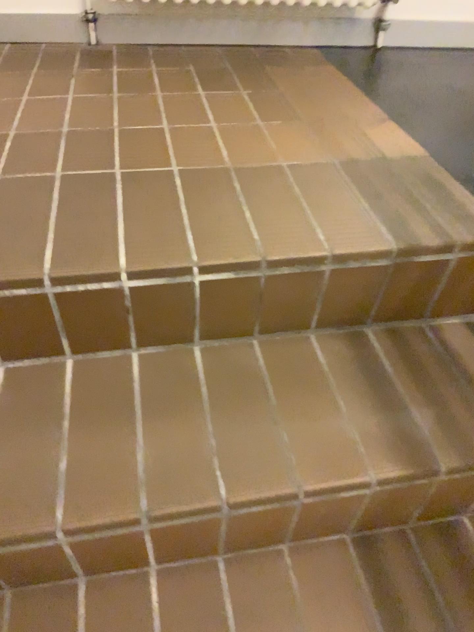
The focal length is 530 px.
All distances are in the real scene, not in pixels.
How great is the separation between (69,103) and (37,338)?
0.66 m

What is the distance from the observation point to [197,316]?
856 mm

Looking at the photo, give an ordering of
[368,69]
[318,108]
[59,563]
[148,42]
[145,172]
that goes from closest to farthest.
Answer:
[59,563]
[145,172]
[318,108]
[368,69]
[148,42]

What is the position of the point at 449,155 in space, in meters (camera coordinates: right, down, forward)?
(0.44, -0.31, 1.08)

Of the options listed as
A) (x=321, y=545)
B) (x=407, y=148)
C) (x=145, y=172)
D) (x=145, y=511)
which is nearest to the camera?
(x=145, y=511)

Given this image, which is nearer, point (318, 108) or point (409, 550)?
point (409, 550)

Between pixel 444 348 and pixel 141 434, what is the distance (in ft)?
1.77

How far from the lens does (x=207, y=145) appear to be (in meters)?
1.08

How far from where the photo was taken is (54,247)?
0.79 metres

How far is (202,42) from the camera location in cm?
163

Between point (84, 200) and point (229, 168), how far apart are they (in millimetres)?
279

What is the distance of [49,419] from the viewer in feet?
2.56

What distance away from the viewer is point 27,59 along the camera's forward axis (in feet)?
4.83

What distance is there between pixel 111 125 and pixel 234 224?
47 cm

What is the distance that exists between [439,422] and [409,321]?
22cm

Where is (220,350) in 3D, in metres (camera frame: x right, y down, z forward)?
(-0.03, 0.07, 0.90)

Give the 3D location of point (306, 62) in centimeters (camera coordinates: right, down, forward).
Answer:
(20, -72, 153)

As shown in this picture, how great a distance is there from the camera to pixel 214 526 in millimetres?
739

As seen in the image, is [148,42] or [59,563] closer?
[59,563]

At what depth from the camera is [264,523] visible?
77cm

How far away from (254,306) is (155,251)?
0.18 metres

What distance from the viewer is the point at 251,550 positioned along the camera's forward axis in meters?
0.82

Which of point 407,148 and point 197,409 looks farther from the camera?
point 407,148
